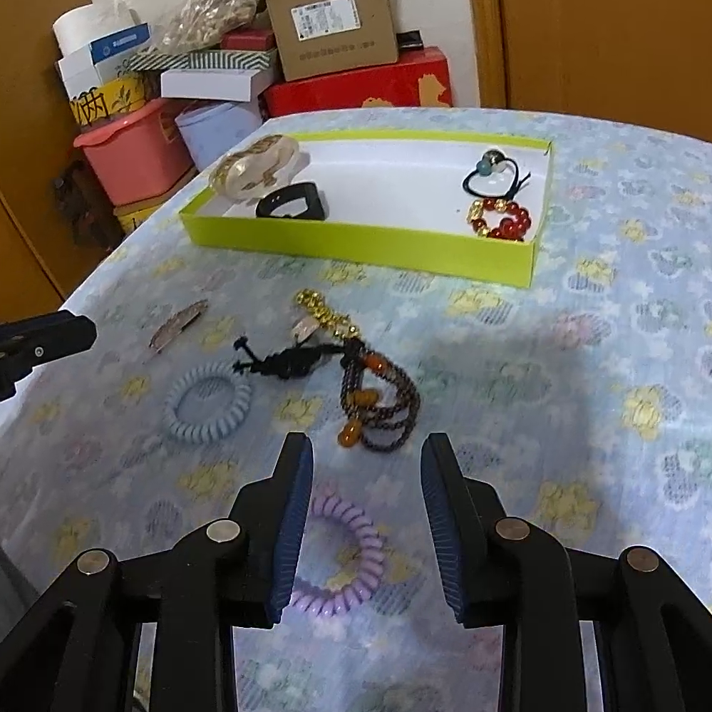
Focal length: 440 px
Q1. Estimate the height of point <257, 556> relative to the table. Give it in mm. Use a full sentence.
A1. Relative to the table, the height of point <257, 556> is 99 mm.

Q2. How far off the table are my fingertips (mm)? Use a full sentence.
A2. To bring its tips level with the table, the hand must descend 57 mm.

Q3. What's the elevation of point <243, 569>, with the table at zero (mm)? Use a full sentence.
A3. Point <243, 569> is 101 mm above the table.

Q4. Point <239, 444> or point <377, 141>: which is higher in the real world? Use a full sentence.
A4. Of point <239, 444> and point <377, 141>, point <377, 141> is higher.

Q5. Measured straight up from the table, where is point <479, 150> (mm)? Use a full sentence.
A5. Point <479, 150> is 19 mm above the table.

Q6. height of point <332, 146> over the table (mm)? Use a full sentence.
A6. Point <332, 146> is 19 mm above the table.

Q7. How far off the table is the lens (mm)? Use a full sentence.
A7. The camera is 175 mm above the table.

